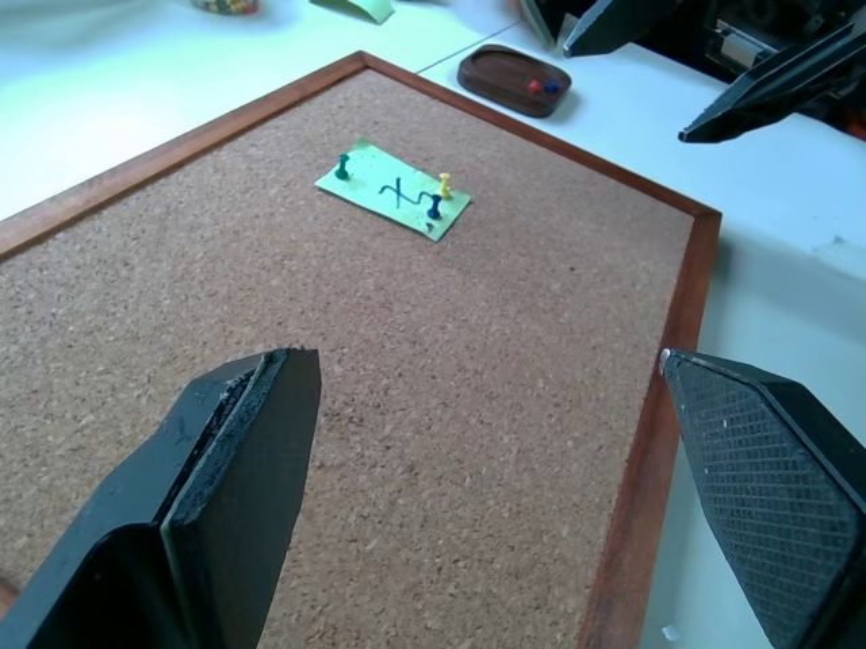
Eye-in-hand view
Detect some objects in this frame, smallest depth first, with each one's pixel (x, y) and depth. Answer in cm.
- cork board: [494, 444]; 20.5 cm
- green paper: [379, 183]; 30.5 cm
- brown wooden tray: [525, 84]; 41.7 cm

